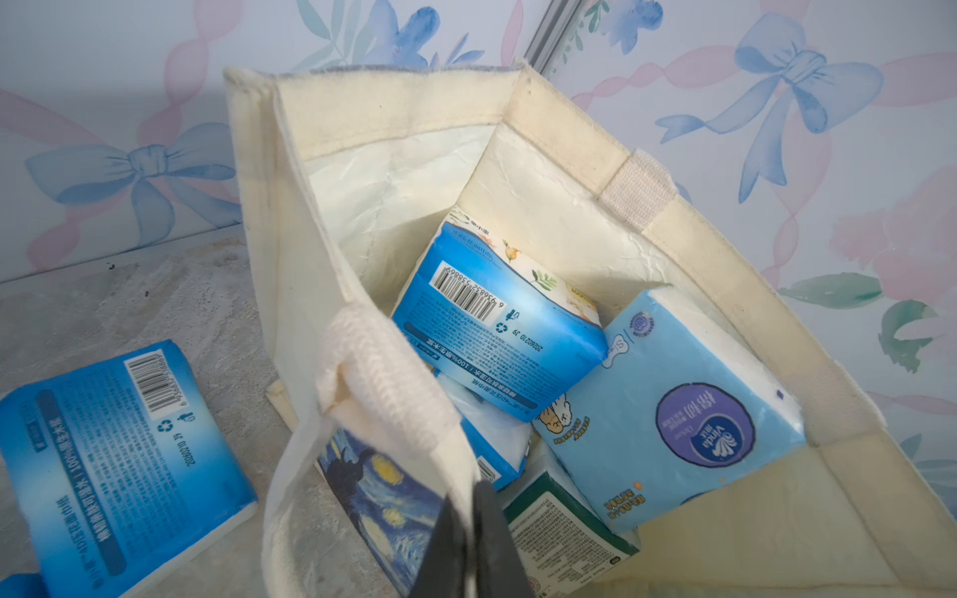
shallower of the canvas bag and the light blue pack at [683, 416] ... the canvas bag
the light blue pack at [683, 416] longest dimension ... 13.9 centimetres
